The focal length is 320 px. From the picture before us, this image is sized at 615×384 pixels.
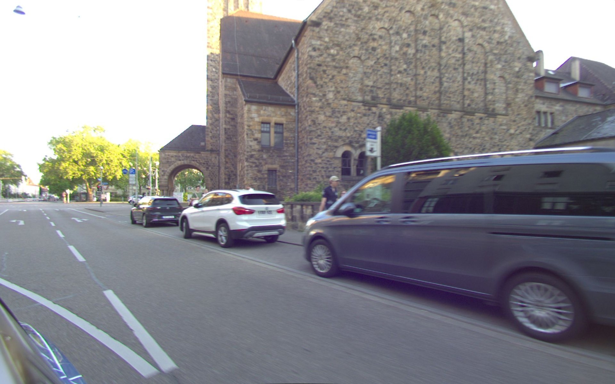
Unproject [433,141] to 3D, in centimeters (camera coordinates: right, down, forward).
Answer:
(677, -247, 1656)

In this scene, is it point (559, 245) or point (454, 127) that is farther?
point (454, 127)

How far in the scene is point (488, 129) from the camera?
68.6 ft

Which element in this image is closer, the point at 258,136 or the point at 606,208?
the point at 606,208

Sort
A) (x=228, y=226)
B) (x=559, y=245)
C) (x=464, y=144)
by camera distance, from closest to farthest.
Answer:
(x=559, y=245) → (x=228, y=226) → (x=464, y=144)

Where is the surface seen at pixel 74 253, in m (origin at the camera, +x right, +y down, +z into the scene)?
(-5.87, 1.56, 8.22)

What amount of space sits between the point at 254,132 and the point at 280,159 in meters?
2.16

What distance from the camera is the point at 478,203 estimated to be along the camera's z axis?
138 inches

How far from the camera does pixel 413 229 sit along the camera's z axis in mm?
4211

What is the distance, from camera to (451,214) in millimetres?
3807

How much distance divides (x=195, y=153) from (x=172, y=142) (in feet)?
11.1

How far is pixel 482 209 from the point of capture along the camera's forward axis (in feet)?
11.8

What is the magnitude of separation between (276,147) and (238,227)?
11.8m

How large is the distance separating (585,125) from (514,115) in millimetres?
6598

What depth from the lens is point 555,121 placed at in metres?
25.6

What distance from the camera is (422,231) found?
409 centimetres

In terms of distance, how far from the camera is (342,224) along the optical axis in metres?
5.23

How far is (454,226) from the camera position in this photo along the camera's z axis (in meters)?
3.78

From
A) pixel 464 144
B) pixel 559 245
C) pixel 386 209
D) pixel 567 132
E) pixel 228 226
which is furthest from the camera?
pixel 567 132

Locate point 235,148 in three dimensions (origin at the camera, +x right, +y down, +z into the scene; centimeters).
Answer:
(-531, -325, 2511)

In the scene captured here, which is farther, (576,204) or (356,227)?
(356,227)

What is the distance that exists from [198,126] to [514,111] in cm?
3586

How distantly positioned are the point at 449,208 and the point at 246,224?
18.3 ft
